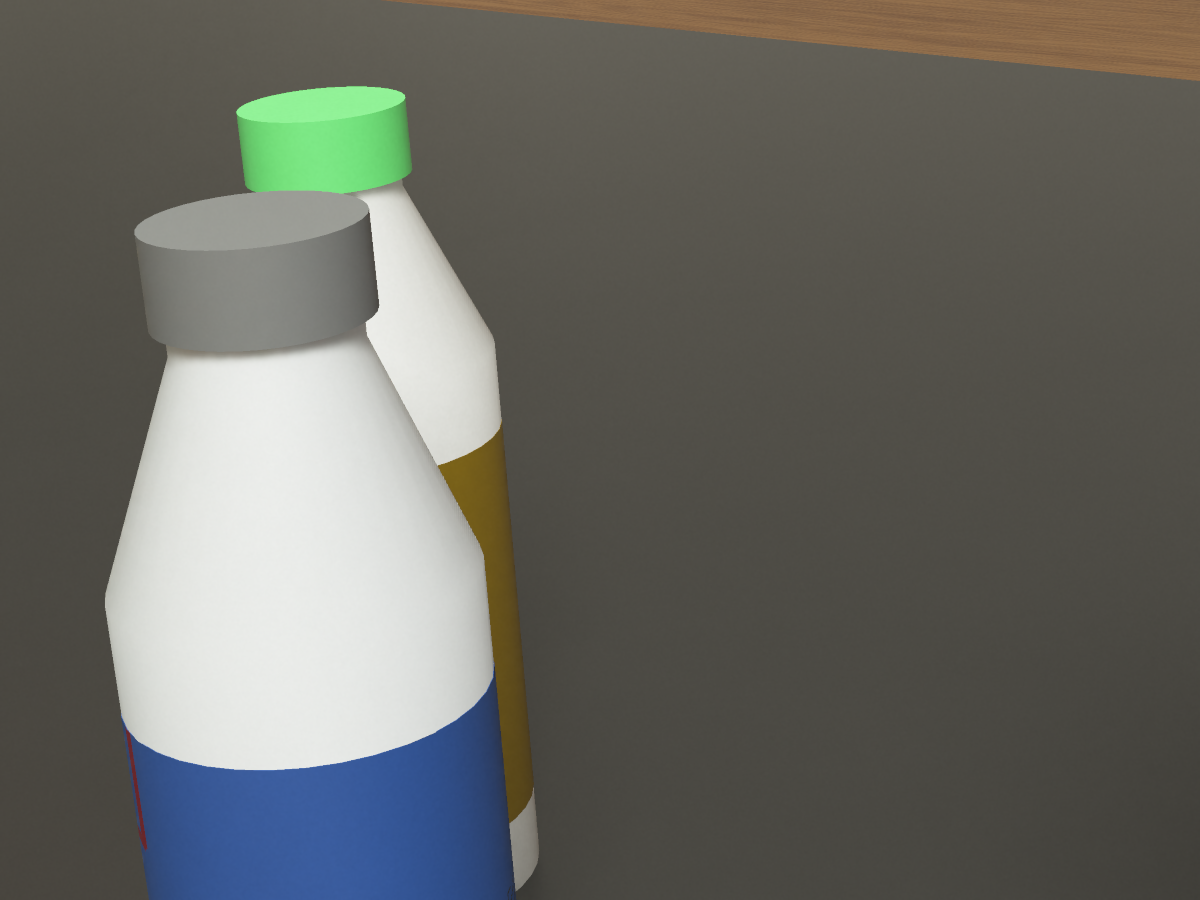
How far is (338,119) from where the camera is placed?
408mm

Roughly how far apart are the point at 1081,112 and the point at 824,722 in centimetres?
61.1

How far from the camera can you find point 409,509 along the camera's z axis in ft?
1.00

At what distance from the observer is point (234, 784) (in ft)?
1.00

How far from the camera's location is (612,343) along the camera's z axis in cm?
78.9

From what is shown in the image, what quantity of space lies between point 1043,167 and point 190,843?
725 mm

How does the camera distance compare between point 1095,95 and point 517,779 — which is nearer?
point 517,779

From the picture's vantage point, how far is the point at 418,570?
12.02 inches

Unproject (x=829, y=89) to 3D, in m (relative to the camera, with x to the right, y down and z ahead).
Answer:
(0.111, -0.175, 1.153)

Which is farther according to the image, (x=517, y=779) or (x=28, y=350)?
(x=28, y=350)

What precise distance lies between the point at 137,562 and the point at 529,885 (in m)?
0.18

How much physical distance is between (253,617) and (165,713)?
0.066 feet

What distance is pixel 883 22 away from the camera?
15.286ft

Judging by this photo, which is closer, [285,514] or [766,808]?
[285,514]

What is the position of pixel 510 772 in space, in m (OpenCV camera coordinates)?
(-0.017, 0.061, 0.453)

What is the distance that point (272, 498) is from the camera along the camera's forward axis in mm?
298

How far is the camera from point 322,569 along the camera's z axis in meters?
0.30
